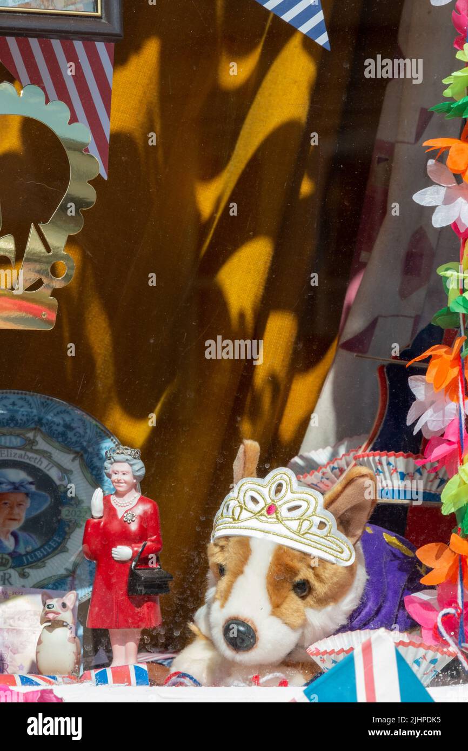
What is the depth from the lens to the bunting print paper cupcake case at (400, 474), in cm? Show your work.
Edge pixels: (356, 464), (443, 469)
Actual span across the view ≈ 32.4 cm
Span in pixels = √((443 − 356)² + (469 − 464)²) = 87 px
Focal length ≈ 840 px
Distance = focal length × actual span ÷ span in pixels = 840 × 32.4 ÷ 87 = 312.8 cm
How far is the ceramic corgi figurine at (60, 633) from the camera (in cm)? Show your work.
Edge pixels: (69, 592), (69, 676)
Actual span across the view ≈ 30.4 cm
Span in pixels = 676 − 592 = 84 px
Distance = focal length × actual span ÷ span in pixels = 840 × 30.4 ÷ 84 = 304.0 cm
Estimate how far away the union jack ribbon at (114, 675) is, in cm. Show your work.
Edge pixels: (80, 676), (148, 676)
Actual span across the view ≈ 24.6 cm
Span in pixels = 148 − 80 = 68 px
Distance = focal length × actual span ÷ span in pixels = 840 × 24.6 ÷ 68 = 303.9 cm
